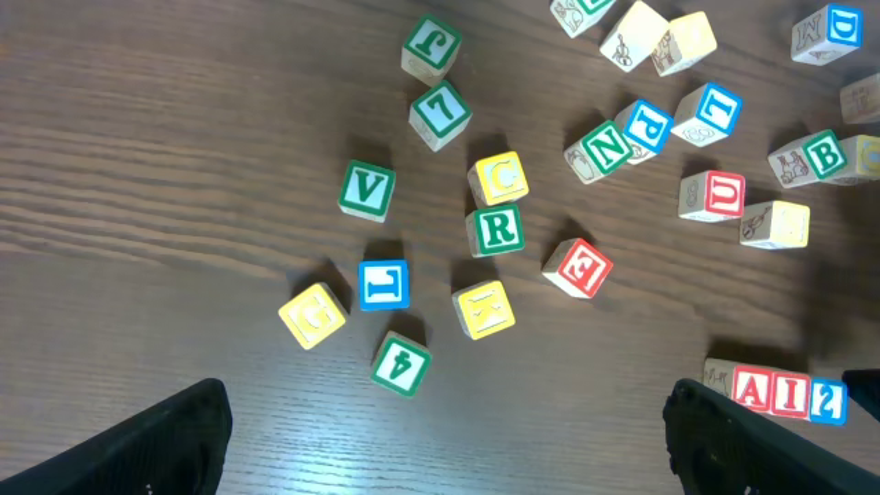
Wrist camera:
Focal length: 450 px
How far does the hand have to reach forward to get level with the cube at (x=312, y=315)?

0.154 meters from the fingertips.

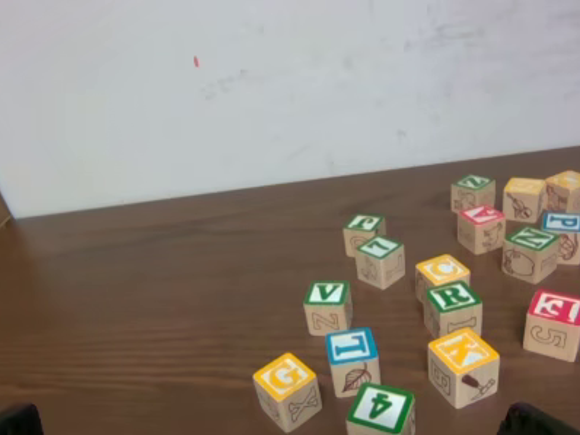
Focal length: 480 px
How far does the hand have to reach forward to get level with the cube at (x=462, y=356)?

0.154 meters from the fingertips.

